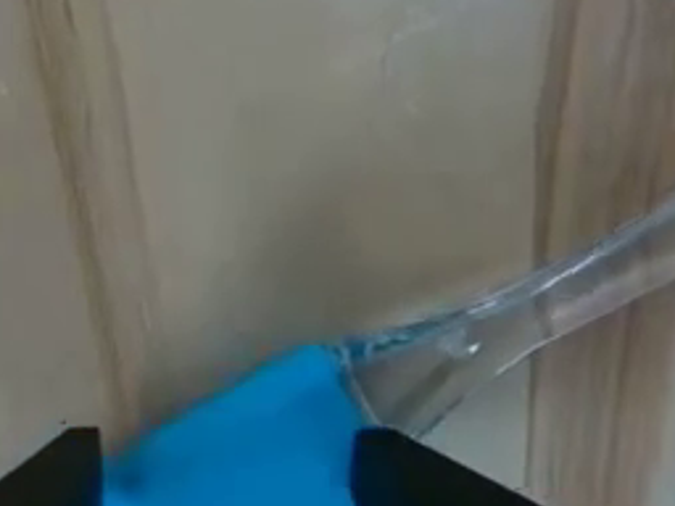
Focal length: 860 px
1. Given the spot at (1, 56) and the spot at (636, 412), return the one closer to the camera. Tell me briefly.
Going with the spot at (1, 56).
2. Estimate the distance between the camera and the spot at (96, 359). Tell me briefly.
Roughly 97 millimeters from the viewpoint.
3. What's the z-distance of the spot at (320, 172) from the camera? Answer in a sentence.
The spot at (320, 172) sits about 95 millimeters away.
